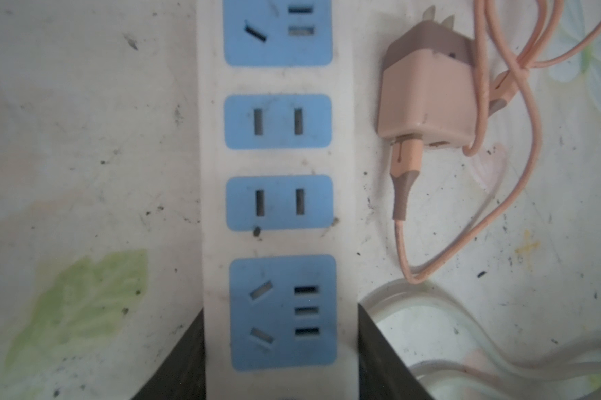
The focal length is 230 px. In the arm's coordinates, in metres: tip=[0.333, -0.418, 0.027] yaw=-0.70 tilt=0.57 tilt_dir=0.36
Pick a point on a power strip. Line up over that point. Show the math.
Power strip: pixel (276, 98)
Where the gripper would land: (281, 321)
Error right in the image ≈ -0.008 m
Error up in the image ≈ 0.077 m
Image right, in the arm's axes = (cos(yaw), sin(yaw)) = (cos(-0.70), sin(-0.70)) = (0.765, -0.644)
Image up, in the arm's axes = (-sin(yaw), cos(yaw)) = (0.644, 0.765)
Move = error right × image right + error up × image up = -0.008 × (0.765, -0.644) + 0.077 × (0.644, 0.765) = (0.043, 0.064) m
New position = tip + move = (0.333, -0.418) + (0.043, 0.064) = (0.376, -0.354) m
Length of the move = √(0.043² + 0.064²) = 0.077 m
Lined up before moving (within 0.02 m)? 0.077 ≥ 0.02, so no
